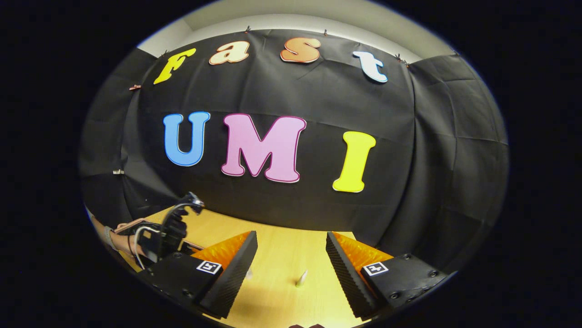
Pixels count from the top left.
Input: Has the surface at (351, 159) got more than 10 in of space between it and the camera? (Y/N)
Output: Y
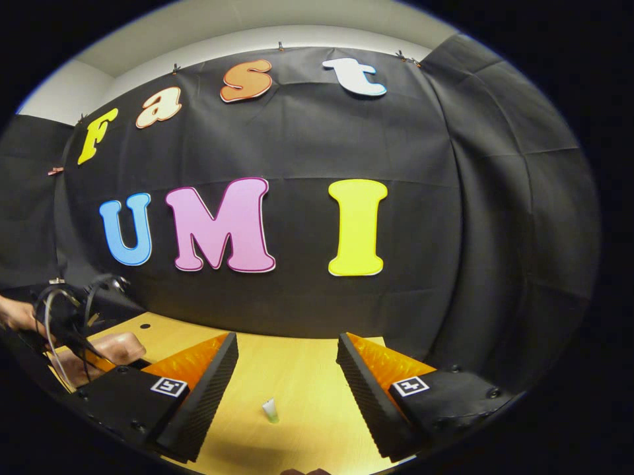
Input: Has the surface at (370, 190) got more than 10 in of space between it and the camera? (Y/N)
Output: Y
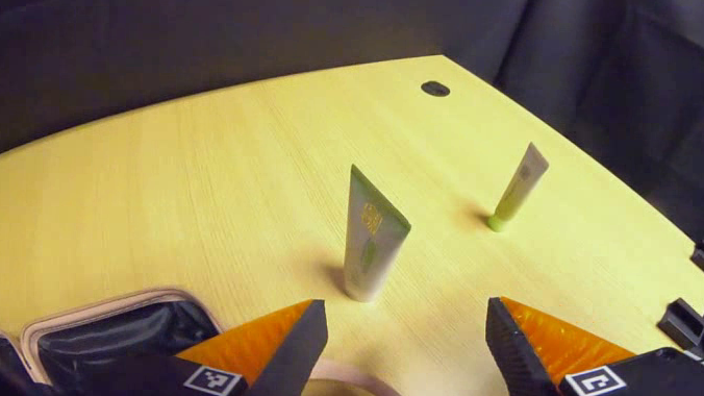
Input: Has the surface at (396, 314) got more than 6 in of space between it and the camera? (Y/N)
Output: Y
